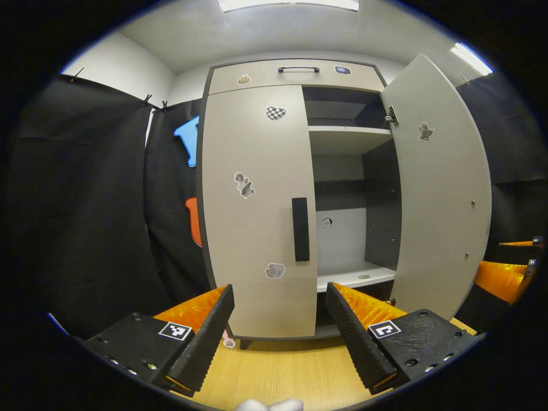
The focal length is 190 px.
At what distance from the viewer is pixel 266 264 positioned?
400 millimetres

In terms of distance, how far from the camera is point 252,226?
39.8cm

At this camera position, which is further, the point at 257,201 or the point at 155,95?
the point at 155,95

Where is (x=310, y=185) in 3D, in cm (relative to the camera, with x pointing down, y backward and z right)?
(-5.0, -38.9, 7.9)

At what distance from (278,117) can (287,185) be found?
0.618 ft

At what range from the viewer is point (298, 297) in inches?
15.70

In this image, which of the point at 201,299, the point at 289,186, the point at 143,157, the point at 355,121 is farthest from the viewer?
the point at 143,157

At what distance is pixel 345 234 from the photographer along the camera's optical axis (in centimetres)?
67.3

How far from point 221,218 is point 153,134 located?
3.120 ft

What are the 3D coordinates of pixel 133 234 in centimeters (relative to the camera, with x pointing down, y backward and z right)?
(16.6, -72.9, -72.7)

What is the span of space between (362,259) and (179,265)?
0.944m

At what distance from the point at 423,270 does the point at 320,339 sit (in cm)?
49.2

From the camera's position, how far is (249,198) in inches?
15.59

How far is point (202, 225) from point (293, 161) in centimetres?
26.8

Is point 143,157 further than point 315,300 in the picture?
Yes

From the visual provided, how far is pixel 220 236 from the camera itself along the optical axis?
402mm

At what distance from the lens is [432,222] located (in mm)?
257

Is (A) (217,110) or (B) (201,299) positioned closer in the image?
(B) (201,299)

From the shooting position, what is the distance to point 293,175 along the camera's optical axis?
39.0 cm

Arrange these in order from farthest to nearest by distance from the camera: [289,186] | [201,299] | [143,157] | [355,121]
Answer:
[143,157]
[355,121]
[289,186]
[201,299]

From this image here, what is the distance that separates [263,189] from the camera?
0.394 metres

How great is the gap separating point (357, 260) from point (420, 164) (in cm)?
53.0

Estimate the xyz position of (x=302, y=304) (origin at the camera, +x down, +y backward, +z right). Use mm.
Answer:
(287, -399, 69)
